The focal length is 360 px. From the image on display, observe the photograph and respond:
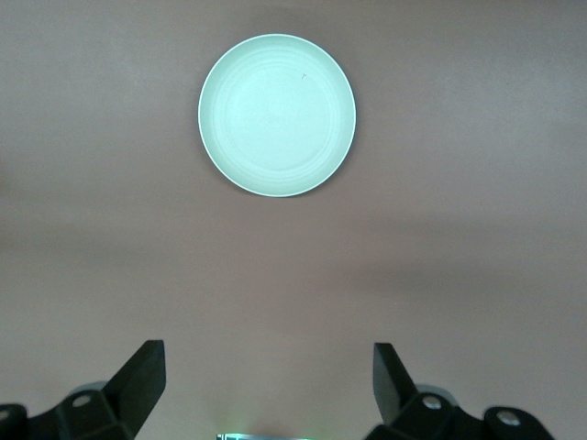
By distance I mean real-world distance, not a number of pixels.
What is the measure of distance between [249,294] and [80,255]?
0.29 m

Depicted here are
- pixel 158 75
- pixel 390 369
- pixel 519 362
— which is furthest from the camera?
pixel 519 362

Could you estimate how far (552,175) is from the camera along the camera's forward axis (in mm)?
553

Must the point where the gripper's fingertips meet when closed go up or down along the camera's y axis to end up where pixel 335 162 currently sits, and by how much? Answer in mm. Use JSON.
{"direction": "up", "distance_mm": 149}

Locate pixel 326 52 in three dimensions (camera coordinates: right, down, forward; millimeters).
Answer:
(45, -244, 511)

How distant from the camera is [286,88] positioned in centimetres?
52.0

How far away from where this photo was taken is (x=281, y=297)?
602mm

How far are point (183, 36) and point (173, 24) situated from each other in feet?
0.07

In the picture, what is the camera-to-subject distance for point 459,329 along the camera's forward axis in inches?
24.24

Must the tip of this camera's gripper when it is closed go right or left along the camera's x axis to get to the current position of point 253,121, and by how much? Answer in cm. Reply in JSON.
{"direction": "left", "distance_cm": 5.2}

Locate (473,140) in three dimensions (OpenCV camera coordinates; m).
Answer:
(0.272, -0.124, 0.540)

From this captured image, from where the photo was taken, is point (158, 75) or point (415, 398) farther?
point (158, 75)

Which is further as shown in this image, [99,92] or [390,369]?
[99,92]

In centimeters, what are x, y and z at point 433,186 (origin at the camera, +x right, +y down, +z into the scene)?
(21.6, -5.5, 55.7)

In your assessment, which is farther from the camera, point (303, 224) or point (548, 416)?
point (548, 416)

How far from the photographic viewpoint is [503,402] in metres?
0.65

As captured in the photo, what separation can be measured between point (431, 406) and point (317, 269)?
1.604 ft

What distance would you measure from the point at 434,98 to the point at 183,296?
0.51 m

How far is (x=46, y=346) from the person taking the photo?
62.4cm

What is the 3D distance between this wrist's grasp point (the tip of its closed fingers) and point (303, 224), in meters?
0.41

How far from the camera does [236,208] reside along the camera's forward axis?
0.56 meters

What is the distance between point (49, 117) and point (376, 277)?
567mm

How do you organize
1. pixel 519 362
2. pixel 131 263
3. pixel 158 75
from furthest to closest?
pixel 519 362 → pixel 131 263 → pixel 158 75

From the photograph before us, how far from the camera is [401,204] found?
1.850ft

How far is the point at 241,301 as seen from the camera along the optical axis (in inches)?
23.74

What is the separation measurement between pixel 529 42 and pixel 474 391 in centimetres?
58.8

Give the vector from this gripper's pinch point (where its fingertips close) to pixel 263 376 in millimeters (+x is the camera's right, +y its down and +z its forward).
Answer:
(-47, 220, 476)
